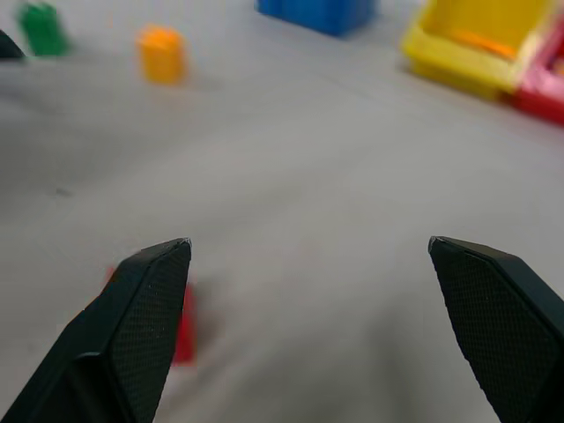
Comparing the orange cube at pixel 163,53 and the surface at 461,279, the more distant object is the orange cube at pixel 163,53.
Comparing the surface at 127,389 and the surface at 528,76, the more distant object is the surface at 528,76.
Comparing the surface at 530,317 and the surface at 523,99, the more distant object is the surface at 523,99.
Comparing the surface at 220,347 and the surface at 162,55, the more distant object is the surface at 162,55.
